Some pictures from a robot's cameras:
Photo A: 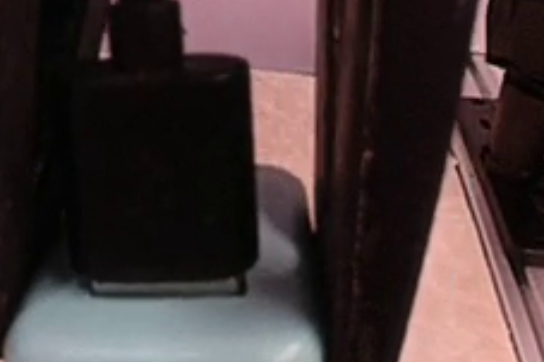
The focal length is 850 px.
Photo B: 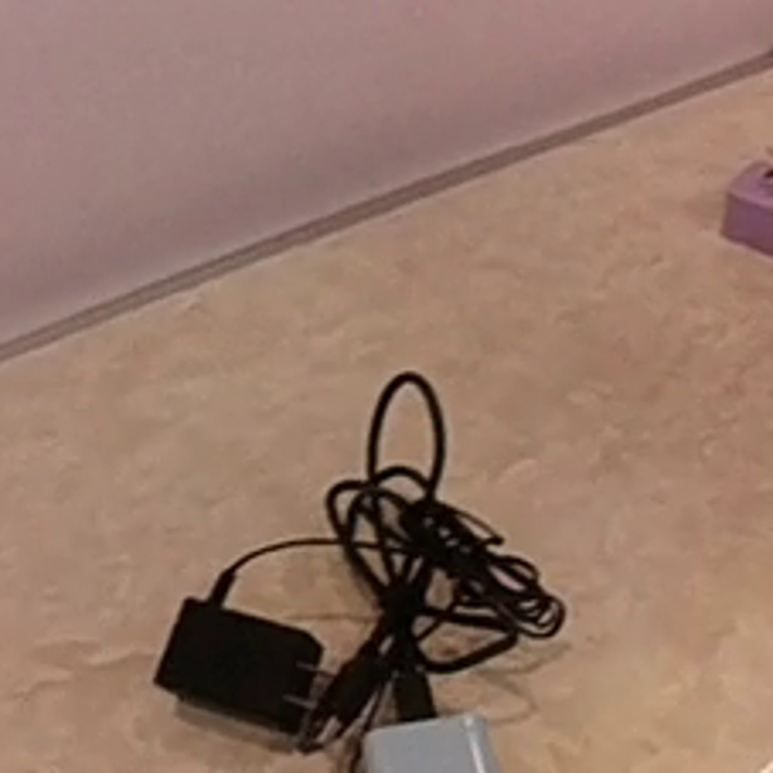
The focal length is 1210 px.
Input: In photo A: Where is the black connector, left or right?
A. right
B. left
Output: B.
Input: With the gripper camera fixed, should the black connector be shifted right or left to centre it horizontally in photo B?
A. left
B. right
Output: B.
